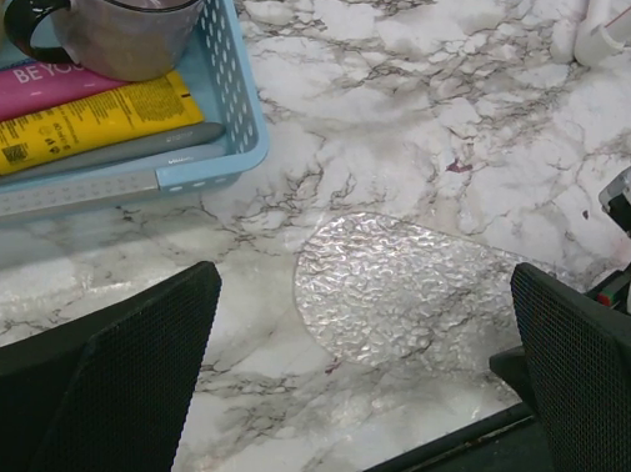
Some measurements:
A card covers exactly one half of the image, left or right. Which half must it be if the yellow tube is hidden? -> left
Should someone behind the camera, looking the same way, grab the yellow tube with their right or left hand if they want to reach across their body? -> right
